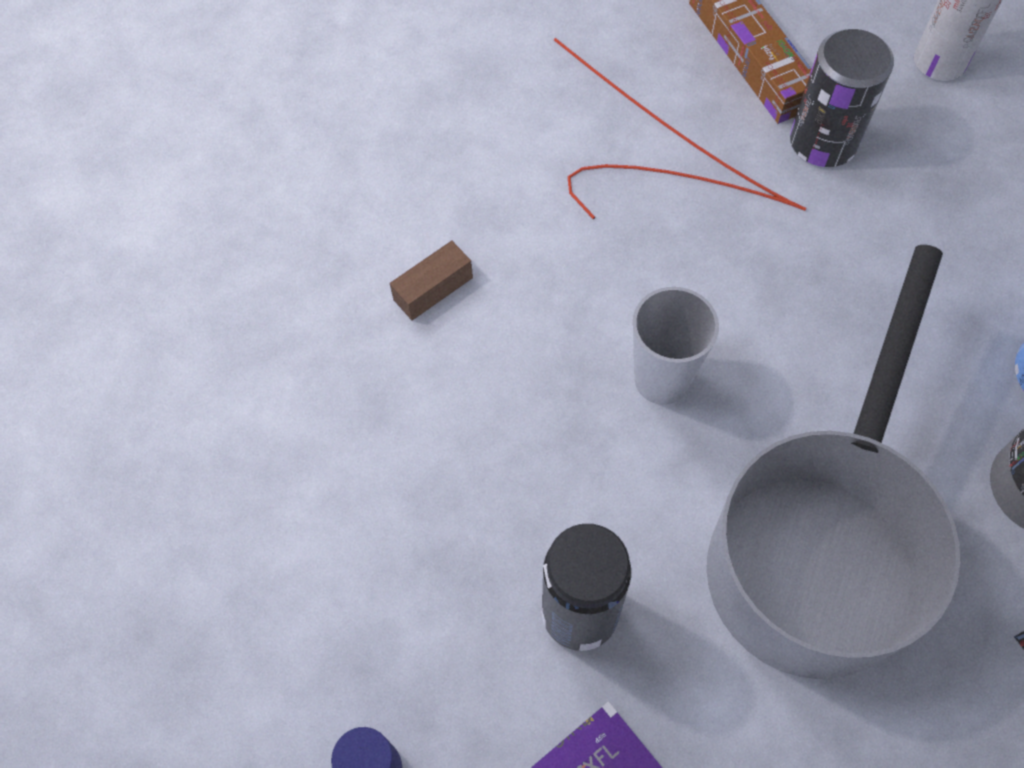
Query: From where this photo was taken, how far away is the pot at (x=839, y=532)?
a. 45.8 cm b. 87.3 cm
Result: b. 87.3 cm
Query: From where this photo was taken, how far away is the can at (x=840, y=97)?
a. 94.2 cm b. 191.1 cm c. 134.1 cm d. 66.1 cm
Result: a. 94.2 cm
Query: From where this photo was taken, how far away is point (x=571, y=762)?
a. 79.3 cm b. 113.9 cm c. 163.4 cm d. 234.5 cm
Result: a. 79.3 cm
